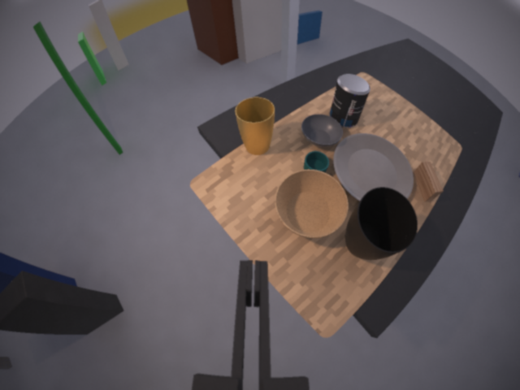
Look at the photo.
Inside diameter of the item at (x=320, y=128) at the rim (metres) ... 0.088 metres
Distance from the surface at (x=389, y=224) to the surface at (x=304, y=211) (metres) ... 0.156 metres
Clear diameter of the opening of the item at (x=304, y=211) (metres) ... 0.119 metres
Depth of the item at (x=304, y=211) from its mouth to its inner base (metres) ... 0.043 metres
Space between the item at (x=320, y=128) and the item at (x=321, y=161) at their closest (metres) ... 0.016 metres
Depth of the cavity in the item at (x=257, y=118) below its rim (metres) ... 0.102 metres
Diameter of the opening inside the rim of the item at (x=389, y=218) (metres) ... 0.097 metres
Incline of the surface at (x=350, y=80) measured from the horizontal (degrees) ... 0 degrees
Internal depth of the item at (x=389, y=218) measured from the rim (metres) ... 0.107 metres
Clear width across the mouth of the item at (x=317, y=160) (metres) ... 0.043 metres
